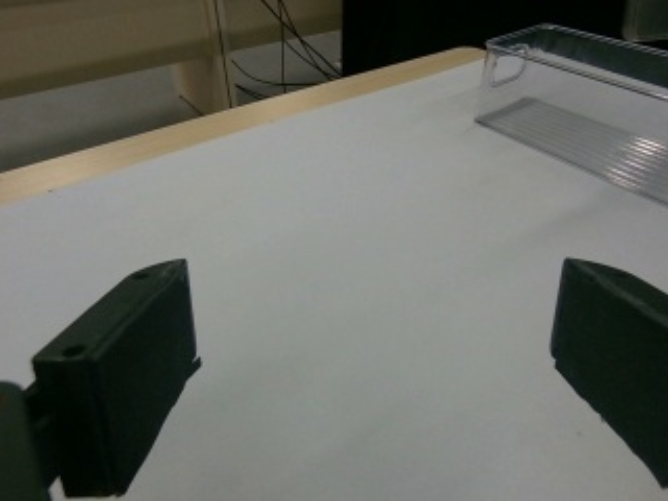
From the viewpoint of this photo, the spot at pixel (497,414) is 21.1 cm away.
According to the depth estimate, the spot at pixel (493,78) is 41.4 cm from the camera.
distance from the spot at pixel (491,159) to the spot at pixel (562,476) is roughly 27.2 cm
